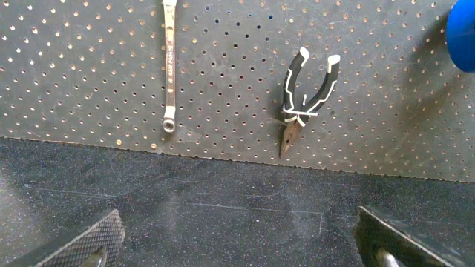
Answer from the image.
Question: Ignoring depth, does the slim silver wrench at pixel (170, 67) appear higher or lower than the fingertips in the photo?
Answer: higher

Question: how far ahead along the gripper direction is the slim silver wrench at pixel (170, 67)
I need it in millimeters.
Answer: about 238mm

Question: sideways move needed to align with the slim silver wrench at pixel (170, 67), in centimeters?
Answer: left by 9.6cm

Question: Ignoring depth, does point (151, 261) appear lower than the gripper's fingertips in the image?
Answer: yes

